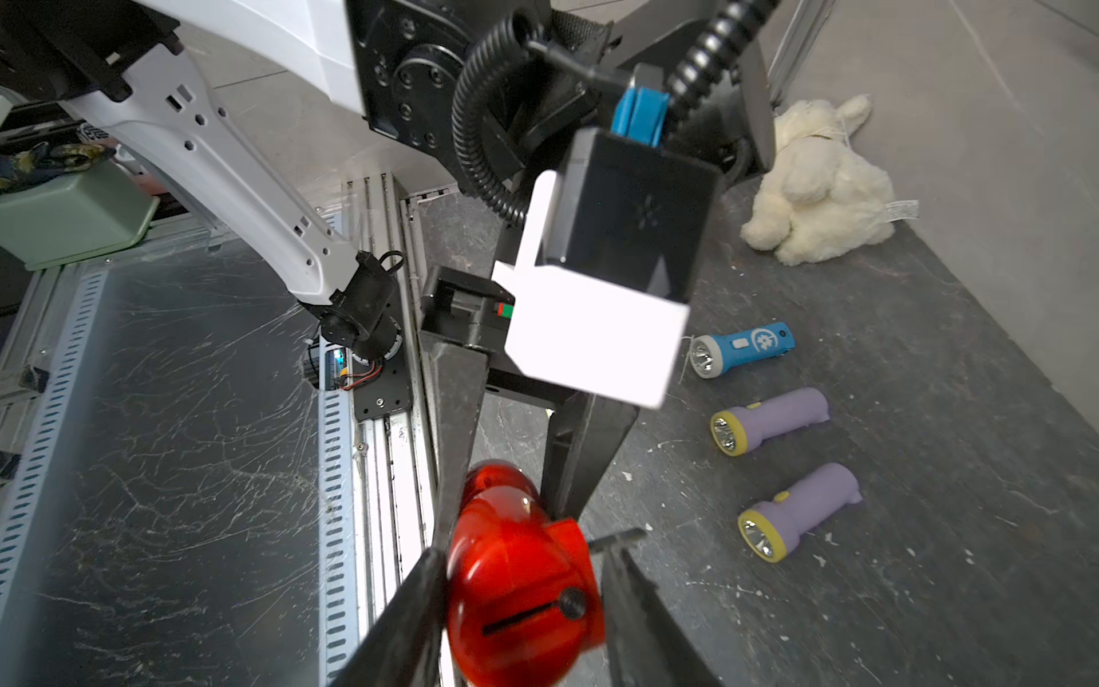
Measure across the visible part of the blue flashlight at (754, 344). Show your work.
Real size ≈ 12.2 cm
Edges: (690, 361), (792, 335)
Size in pixels = √((792 - 690)² + (361 - 335)²) = 105 px
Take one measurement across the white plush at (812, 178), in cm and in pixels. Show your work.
Real size ≈ 21.0 cm
Edges: (803, 101), (823, 260)
Size in pixels = √((823 - 803)² + (260 - 101)²) = 160 px
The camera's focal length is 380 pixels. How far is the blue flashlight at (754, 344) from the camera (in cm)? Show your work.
Depth = focal length × real size / size in pixels = 380 × 12.2 / 105 = 44.2 cm
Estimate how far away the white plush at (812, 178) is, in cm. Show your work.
Depth = focal length × real size / size in pixels = 380 × 21.0 / 160 = 49.9 cm
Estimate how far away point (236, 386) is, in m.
0.511
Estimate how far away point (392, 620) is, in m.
0.071
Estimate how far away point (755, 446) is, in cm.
41.3
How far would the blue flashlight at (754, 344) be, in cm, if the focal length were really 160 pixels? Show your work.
Depth = focal length × real size / size in pixels = 160 × 12.2 / 105 = 18.6 cm
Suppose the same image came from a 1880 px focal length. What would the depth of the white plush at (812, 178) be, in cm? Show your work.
Depth = focal length × real size / size in pixels = 1880 × 21.0 / 160 = 246.8 cm
